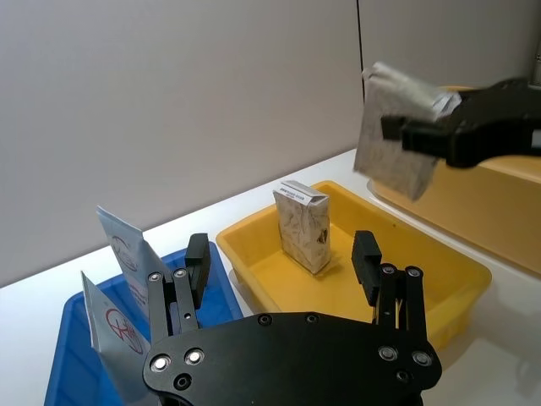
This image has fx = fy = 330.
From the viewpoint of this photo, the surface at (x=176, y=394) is 10 cm away.
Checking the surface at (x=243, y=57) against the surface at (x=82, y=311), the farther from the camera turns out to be the surface at (x=243, y=57).
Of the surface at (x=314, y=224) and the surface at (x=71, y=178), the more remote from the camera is the surface at (x=71, y=178).
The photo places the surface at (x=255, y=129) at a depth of 60 cm.
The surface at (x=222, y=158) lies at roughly 59 cm from the camera.
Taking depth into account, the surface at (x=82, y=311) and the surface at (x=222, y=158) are 32 cm apart.
